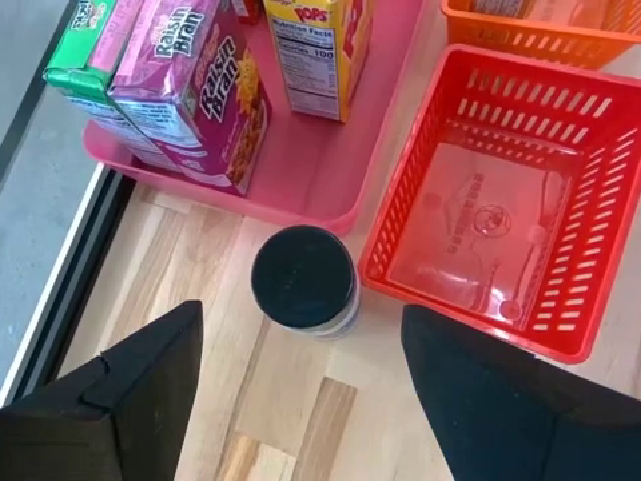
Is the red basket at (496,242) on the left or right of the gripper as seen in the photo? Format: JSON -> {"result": "right"}
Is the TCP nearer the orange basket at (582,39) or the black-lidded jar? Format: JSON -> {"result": "black-lidded jar"}
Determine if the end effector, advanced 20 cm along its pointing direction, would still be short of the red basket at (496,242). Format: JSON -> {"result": false}
